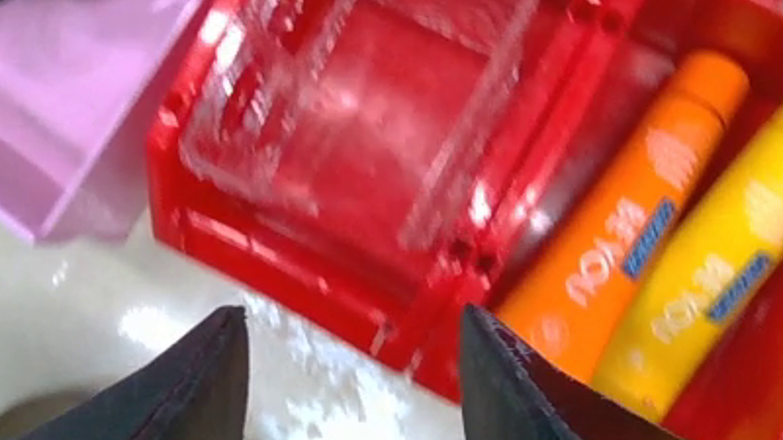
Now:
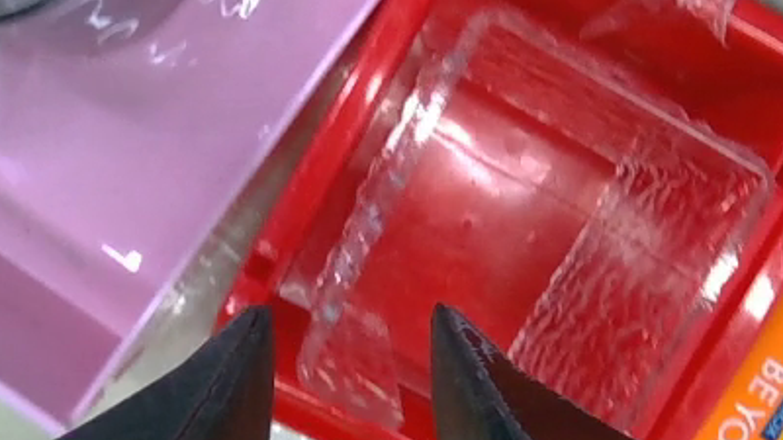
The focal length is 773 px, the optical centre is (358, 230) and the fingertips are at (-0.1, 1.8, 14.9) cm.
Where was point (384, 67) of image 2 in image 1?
out of view
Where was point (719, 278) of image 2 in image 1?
[507, 86]
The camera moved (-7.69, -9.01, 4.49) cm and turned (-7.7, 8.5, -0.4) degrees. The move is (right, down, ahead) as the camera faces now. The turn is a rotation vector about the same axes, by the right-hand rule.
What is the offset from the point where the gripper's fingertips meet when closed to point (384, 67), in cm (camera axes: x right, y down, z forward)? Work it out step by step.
Match in image 1: out of view, so can't triangulate
Depth: about 19.9 cm
Right of the camera = (x - centre x) * depth / focal length = (384 - 358) * 19.9 / 773 = 0.7 cm
Down from the camera = (y - centre y) * depth / focal length = (67 - 230) * 19.9 / 773 = -4.2 cm
From the fingertips = (right, down, depth) - fingertips = (0.7, -4.2, 19.9) - (-0.1, 1.8, 14.9) = (0.8, -6.0, 5.0) cm
Between the fingers? no
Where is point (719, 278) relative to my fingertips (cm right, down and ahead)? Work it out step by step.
Match in image 1: (507, 86)
Lens distortion: small
Corrected for the turn = (507, 86) rotated by (7.7, -8.5, 0.4) degrees = (395, -21)
Parallax in x = 395 - 719 = -324 px
Pixels from centre = 395 - 358 = 37 px
Depth = (focal length * move right - pixels from centre * move ahead) / parallax = (773 * (-7.69) - 37 * 4.49) / (-324) = (-5944.37 - 166.13) / (-324) = -6110.5 / (-324) = 18.9 cm
Right of the camera = (x - centre x) * depth / focal length = (719 - 358) * 18.9 / 773 = 8.8 cm
Down from the camera = (y - centre y) * depth / focal length = (278 - 230) * 18.9 / 773 = 1.2 cm
From the fingertips = (right, down, depth) - fingertips = (8.8, 1.2, 18.9) - (-0.1, 1.8, 14.9) = (8.9, -0.6, 4.0) cm
Between the fingers? no
